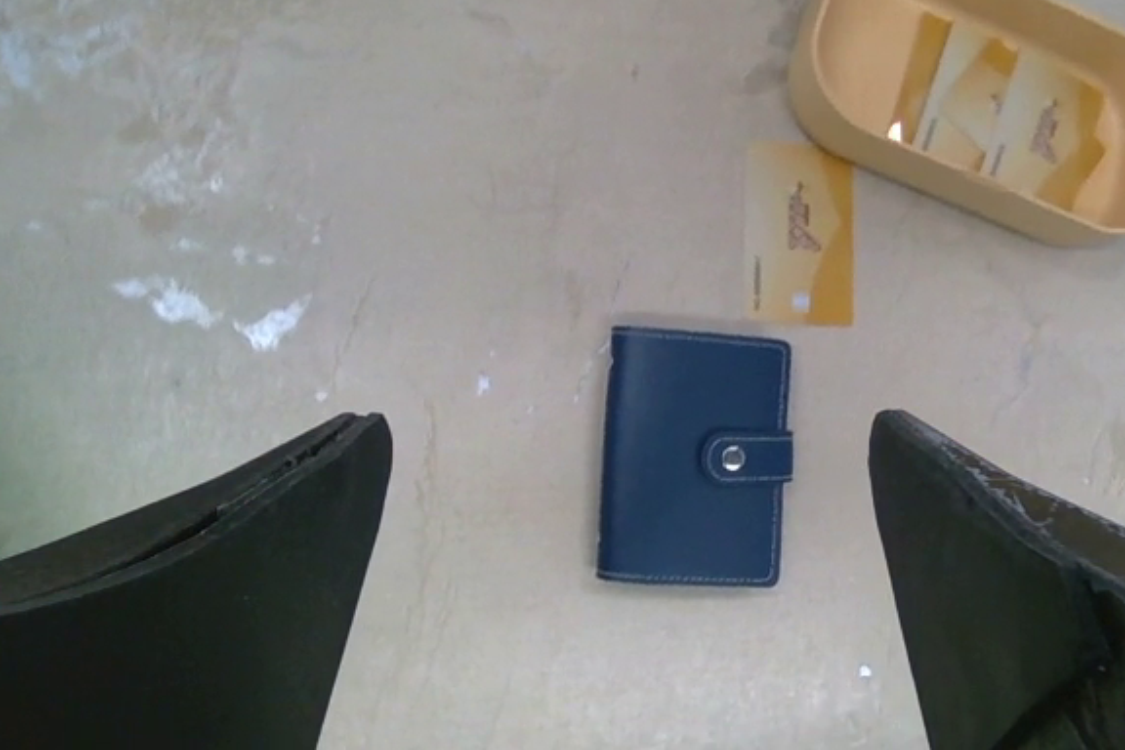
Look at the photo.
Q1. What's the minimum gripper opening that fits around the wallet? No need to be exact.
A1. I'd say 79 millimetres.

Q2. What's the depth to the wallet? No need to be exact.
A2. Depth: 347 millimetres.

